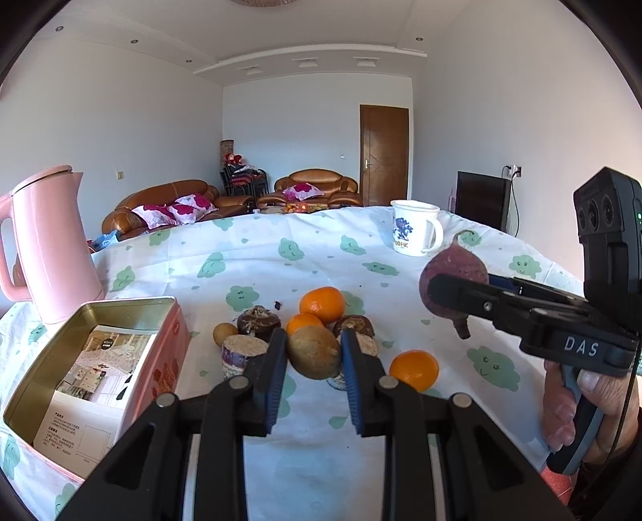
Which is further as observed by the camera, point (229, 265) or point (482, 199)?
point (482, 199)

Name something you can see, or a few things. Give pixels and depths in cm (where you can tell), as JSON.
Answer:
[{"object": "brown kiwi", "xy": [313, 358], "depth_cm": 10.3}, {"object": "small kiwi", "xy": [224, 334]}, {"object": "pink kettle", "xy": [51, 245]}, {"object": "white mug", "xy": [415, 233], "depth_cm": 42.4}, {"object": "open pink tin box", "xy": [94, 373]}, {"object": "cloud-print tablecloth", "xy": [280, 249], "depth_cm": 45.3}]

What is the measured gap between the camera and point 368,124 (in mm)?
3671

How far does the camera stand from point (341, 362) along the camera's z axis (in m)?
0.108

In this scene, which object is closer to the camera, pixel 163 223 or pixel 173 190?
pixel 163 223

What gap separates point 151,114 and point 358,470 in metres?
3.741

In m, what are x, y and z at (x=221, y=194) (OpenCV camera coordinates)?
(-1.666, -1.430, 4.022)

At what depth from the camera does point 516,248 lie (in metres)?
0.357

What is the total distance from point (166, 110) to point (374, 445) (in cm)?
397.6

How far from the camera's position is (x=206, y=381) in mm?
182

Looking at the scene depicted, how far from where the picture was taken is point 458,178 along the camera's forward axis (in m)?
1.723

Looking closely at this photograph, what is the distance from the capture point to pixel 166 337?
0.177 m

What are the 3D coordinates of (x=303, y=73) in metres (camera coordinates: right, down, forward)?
(-0.194, -3.662, 3.363)

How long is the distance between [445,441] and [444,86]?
340.5 cm

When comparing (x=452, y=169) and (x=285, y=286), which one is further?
(x=452, y=169)

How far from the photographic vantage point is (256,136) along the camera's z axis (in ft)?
13.010

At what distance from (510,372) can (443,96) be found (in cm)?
332.0

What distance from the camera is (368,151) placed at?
3884 mm
